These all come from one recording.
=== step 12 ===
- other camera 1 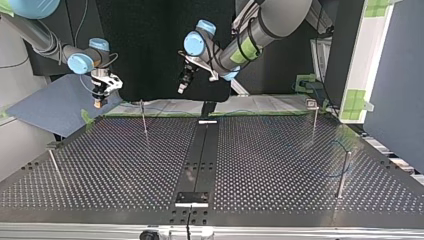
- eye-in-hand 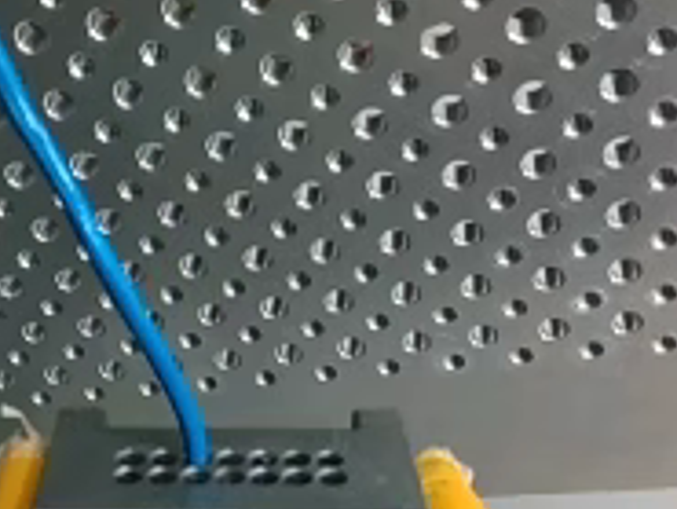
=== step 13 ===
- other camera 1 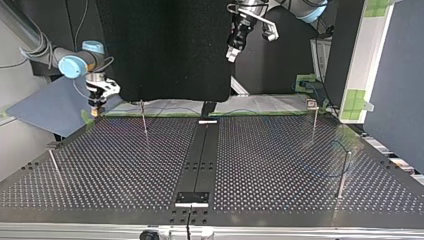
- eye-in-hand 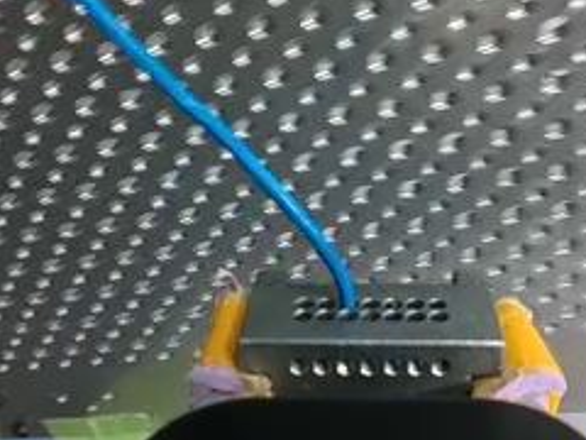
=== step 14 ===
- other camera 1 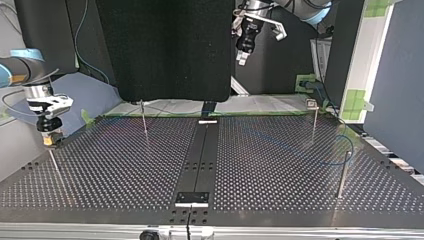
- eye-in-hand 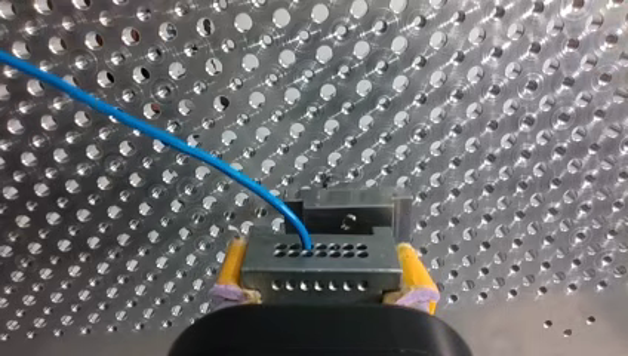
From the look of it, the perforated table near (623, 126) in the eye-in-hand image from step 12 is 11.3 inches from the camera.
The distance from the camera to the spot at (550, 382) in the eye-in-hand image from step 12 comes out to 13.7 inches.
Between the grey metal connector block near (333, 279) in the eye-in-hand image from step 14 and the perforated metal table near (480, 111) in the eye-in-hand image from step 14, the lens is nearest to the grey metal connector block.
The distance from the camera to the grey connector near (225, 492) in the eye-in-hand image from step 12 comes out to 4.3 inches.
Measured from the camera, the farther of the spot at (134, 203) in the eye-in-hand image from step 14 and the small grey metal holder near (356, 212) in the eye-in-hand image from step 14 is the spot at (134, 203) in the eye-in-hand image from step 14.
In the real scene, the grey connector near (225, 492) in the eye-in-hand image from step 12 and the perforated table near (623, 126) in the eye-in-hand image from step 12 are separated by 8.0 inches, point to point.
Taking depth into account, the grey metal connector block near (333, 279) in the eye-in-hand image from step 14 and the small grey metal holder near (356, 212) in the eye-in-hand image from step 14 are 1.1 inches apart.
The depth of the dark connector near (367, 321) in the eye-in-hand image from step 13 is 4.6 inches.
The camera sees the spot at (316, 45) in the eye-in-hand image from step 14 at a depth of 9.4 inches.
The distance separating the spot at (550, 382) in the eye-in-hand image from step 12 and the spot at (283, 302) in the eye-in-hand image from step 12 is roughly 3.4 inches.
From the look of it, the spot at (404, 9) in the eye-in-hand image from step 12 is 10.7 inches from the camera.
